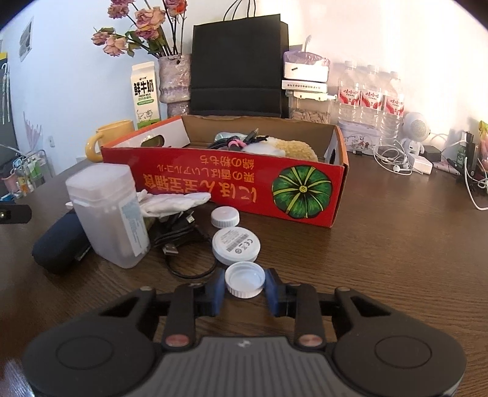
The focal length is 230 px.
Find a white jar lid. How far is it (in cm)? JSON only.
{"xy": [244, 277], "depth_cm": 15.6}
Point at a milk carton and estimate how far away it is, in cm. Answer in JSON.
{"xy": [143, 78], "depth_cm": 51.6}
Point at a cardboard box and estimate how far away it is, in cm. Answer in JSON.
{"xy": [299, 191], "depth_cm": 22.0}
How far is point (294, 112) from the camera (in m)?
0.495
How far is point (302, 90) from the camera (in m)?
0.429
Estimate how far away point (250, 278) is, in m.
0.156
